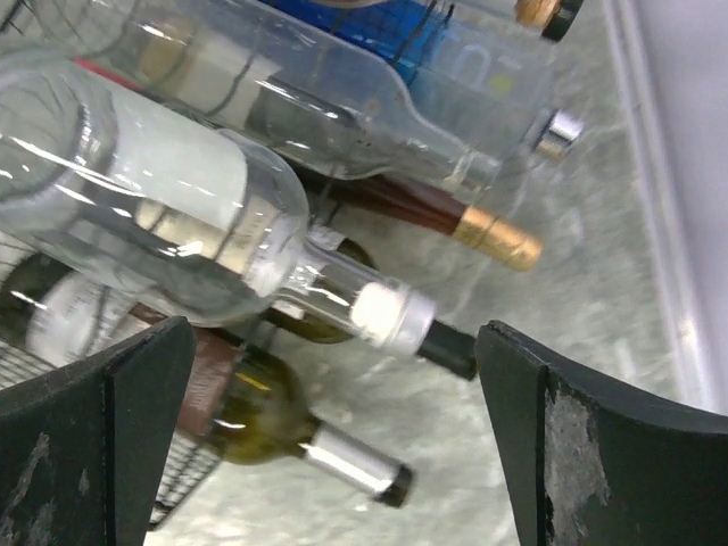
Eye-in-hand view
Ignoring sideways offset, the wine bottle at [262, 427] is ahead of the fingertips along the tool axis by 42 mm.
Relative to the end effector, the wine bottle at [262, 427] falls on the left.
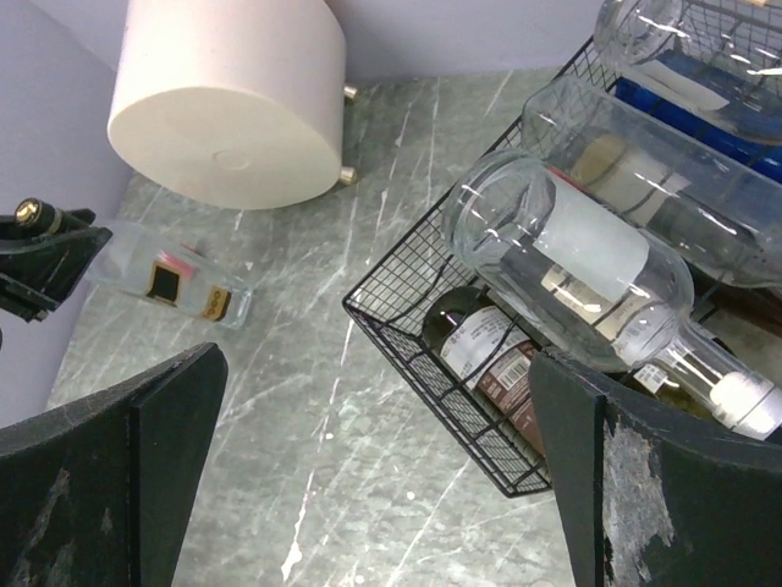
Ignoring sideways offset, the wine bottle at [594, 280] is ahead of the fingertips along the tool axis by 132 mm.
Relative to the end effector, the wine bottle at [594, 280] falls on the right.
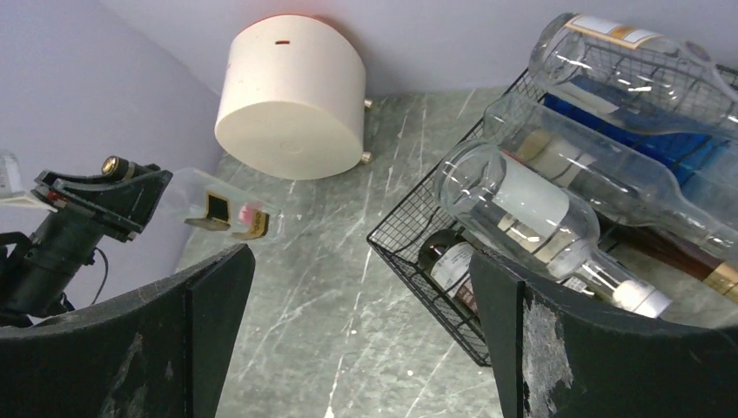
Ignoring sideways offset, the wine bottle at [521, 213] is ahead of the fingertips along the tool axis by 149 mm.
Relative to the end effector, the wine bottle at [521, 213] falls on the right.
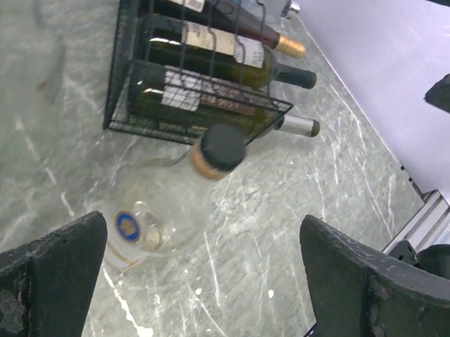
Ignoring sideways offset, the wine bottle at [245, 65] is ahead of the fingertips along the tool axis by 366 mm.
Relative to the end effector, the wine bottle at [245, 65] falls on the right.
